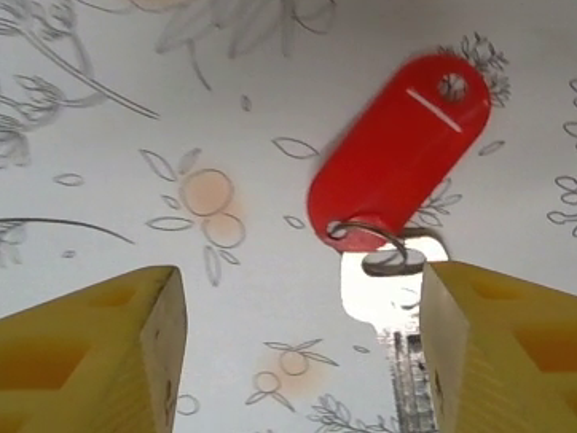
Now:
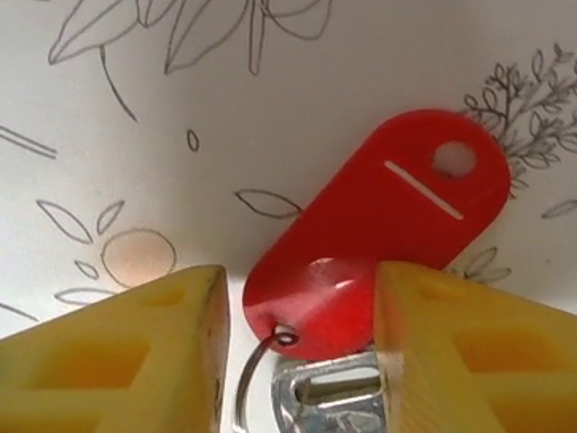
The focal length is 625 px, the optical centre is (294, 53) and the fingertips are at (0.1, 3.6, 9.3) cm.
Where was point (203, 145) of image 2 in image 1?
[253, 107]
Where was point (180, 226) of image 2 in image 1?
[237, 166]
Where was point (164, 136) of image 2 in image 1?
[228, 101]
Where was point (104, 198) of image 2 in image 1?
[186, 147]
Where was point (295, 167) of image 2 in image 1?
[314, 121]
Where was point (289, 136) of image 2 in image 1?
[309, 98]
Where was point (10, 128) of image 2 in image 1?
[128, 98]
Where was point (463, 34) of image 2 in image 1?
[416, 27]
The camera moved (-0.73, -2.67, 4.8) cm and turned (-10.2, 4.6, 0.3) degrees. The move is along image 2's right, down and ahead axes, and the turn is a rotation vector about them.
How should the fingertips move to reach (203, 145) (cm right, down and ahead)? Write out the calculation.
Match in image 1: (253, 107)
Lens distortion: small
Corrected for the turn = (253, 107) rotated by (10.2, -4.6, -0.3) degrees = (202, -4)
Parallax in y = -4 − 145 = -149 px
Pixels from centre = -4 − 53 = -57 px
Depth = (focal length × move down − pixels from centre × move ahead) / parallax = (625 × (-2.67) − (-57) × 4.8) / (-149) = (-1668.75 − (-273.6)) / (-149) = -1395.15 / (-149) = 9.4 cm
Right of the camera = (x − centre x) × depth / focal length = (203 − 294) × 9.4 / 625 = -1.4 cm
Down from the camera = (y − centre y) × depth / focal length = (145 − 53) × 9.4 / 625 = 1.4 cm
From the fingertips = (right, down, depth) − fingertips = (-1.4, 1.4, 9.4) − (0.1, 3.6, 9.3) = (-1.5, -2.2, 0.1) cm
Between the fingers? no
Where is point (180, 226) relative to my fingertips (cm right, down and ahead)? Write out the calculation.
Match in image 1: (237, 166)
Lens distortion: small
Corrected for the turn = (237, 166) rotated by (10.2, -4.6, -0.3) degrees = (187, 54)
Parallax in y = 54 − 226 = -172 px
Pixels from centre = 54 − 53 = 1 px
Depth = (focal length × move down − pixels from centre × move ahead) / parallax = (625 × (-2.67) − 1 × 4.8) / (-172) = (-1668.75 − 4.8) / (-172) = -1673.55 / (-172) = 9.7 cm
Right of the camera = (x − centre x) × depth / focal length = (180 − 294) × 9.7 / 625 = -1.8 cm
Down from the camera = (y − centre y) × depth / focal length = (226 − 53) × 9.7 / 625 = 2.7 cm
From the fingertips = (right, down, depth) − fingertips = (-1.8, 2.7, 9.7) − (0.1, 3.6, 9.3) = (-1.9, -0.9, 0.4) cm
Between the fingers? maybe
